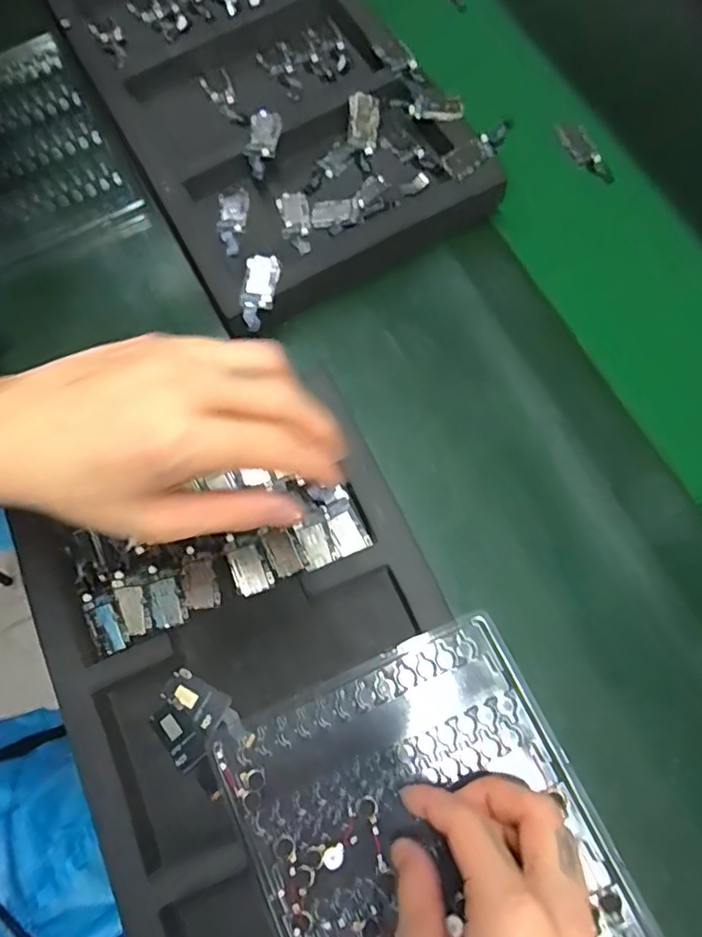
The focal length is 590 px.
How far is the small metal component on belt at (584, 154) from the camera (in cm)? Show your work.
Edges: (561, 125), (609, 183)
Physical size ≈ 5.9 cm
Size in pixels = √((609 − 561)² + (183 − 125)²) = 75 px
Depth = focal length × physical size / size in pixels = 590 × 5.9 / 75 = 46.4 cm
